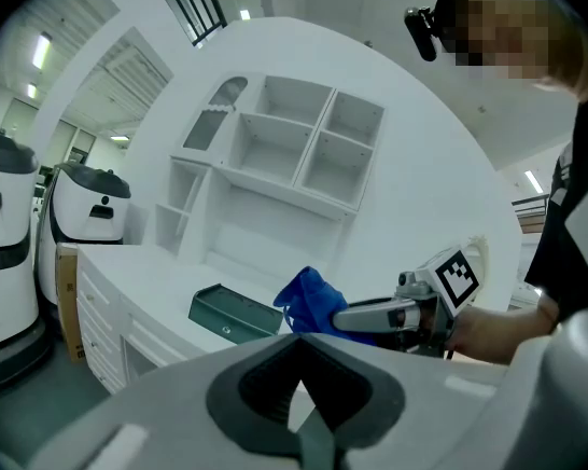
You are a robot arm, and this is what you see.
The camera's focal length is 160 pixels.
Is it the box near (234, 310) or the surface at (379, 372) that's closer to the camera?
The surface at (379, 372)
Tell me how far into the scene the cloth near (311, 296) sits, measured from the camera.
7.2 in
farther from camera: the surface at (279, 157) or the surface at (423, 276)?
The surface at (279, 157)
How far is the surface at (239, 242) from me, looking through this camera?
36.7 in
